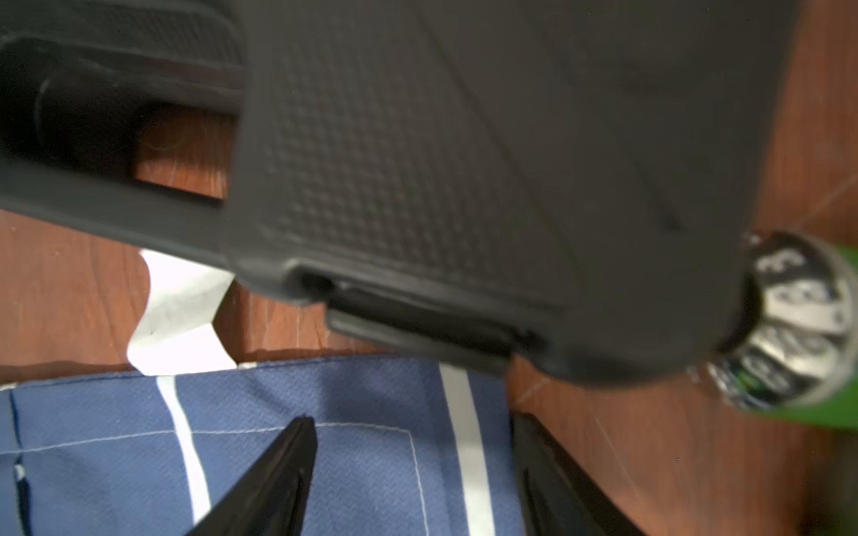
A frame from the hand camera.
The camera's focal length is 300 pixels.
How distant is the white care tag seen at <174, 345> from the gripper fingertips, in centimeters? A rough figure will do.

10cm

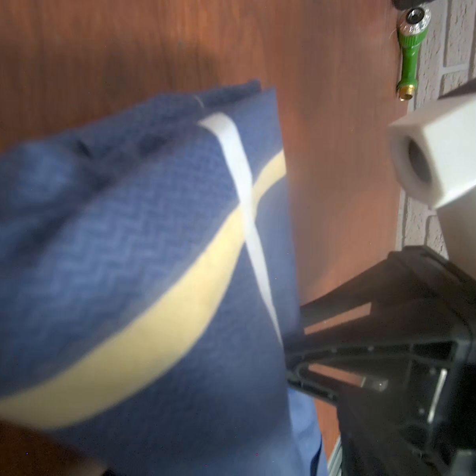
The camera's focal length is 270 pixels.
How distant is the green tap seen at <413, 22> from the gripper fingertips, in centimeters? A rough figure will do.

45cm

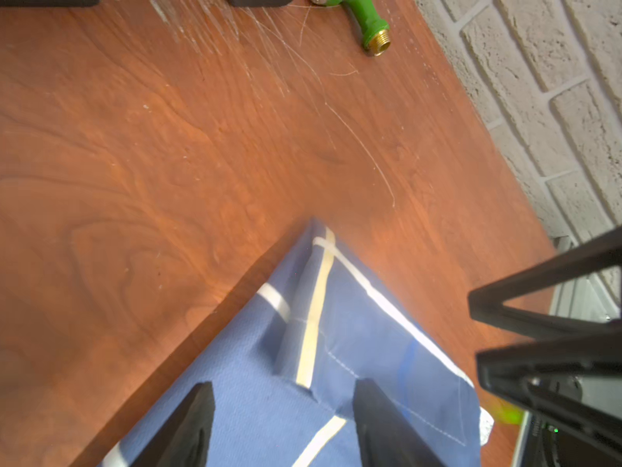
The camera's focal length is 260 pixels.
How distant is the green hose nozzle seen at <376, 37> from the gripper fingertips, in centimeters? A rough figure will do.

31cm

